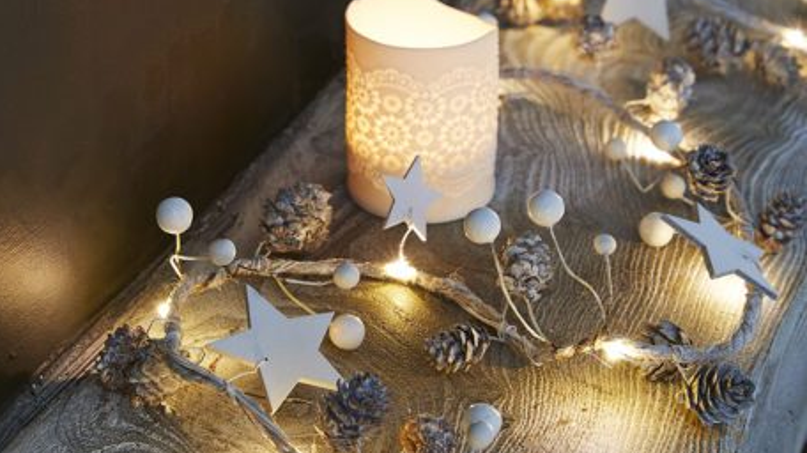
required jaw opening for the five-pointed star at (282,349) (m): 0.04
